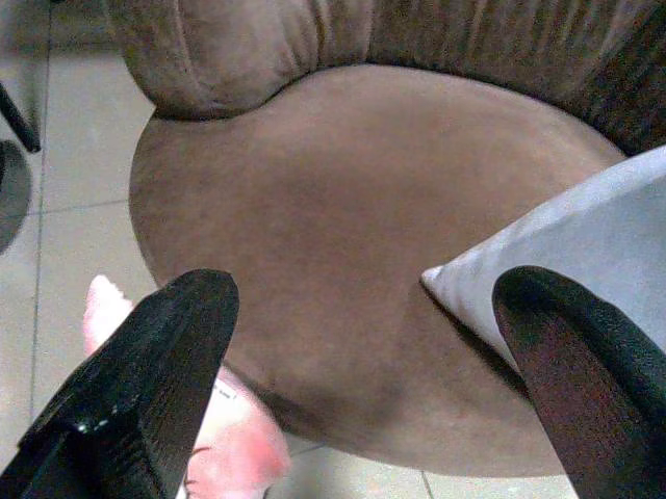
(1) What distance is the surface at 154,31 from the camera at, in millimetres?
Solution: Approx. 414 millimetres
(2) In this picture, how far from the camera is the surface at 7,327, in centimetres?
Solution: Approx. 75.9 centimetres
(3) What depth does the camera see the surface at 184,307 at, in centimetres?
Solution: Approx. 7.6 centimetres
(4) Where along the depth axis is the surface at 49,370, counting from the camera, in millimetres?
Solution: Approx. 729 millimetres
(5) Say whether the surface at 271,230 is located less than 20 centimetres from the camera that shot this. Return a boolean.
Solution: False
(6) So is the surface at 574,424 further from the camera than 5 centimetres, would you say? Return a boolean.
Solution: True
